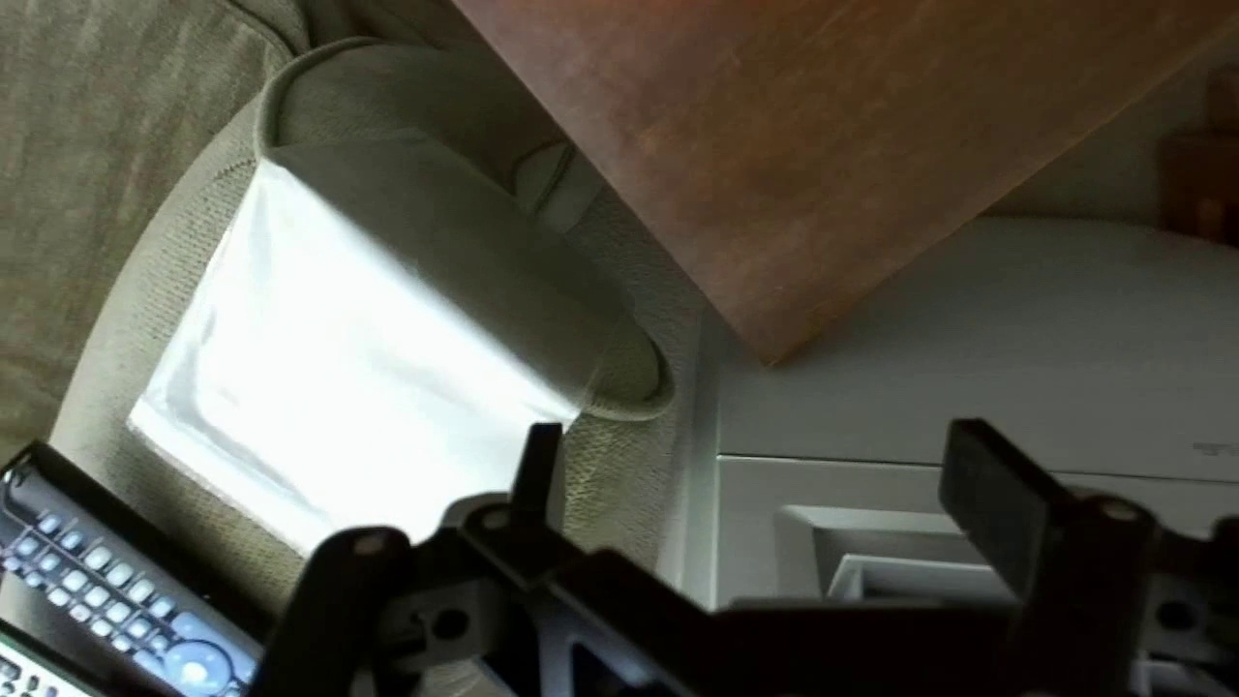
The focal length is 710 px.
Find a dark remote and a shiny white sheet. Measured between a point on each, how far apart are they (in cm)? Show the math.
Dark remote: pixel (117, 581), depth ≈ 26.2 cm
Shiny white sheet: pixel (358, 378), depth ≈ 26.0 cm
Offset in the image plane ≈ 11.7 cm
Depth offset = 26.2 - 26.0 = 0.2 cm
Distance = sqrt(offset in the image plane^2 + depth offset^2) = sqrt(11.7^2 + 0.2^2) = 11.7 cm
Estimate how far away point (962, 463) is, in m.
0.153
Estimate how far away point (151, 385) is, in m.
0.267
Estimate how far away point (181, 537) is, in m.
0.292
